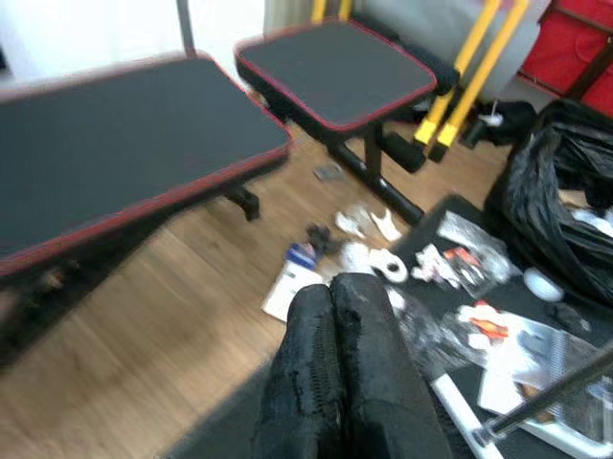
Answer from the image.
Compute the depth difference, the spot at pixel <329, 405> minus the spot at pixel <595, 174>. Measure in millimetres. I'd say -933mm.
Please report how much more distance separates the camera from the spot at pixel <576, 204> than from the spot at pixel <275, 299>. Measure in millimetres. I'd say 174mm.
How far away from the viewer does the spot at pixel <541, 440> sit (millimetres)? It's roughly 734mm from the lens.
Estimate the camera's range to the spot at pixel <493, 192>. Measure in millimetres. Approximately 1090mm.
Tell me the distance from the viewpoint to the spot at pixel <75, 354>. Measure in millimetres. It's about 711mm away.
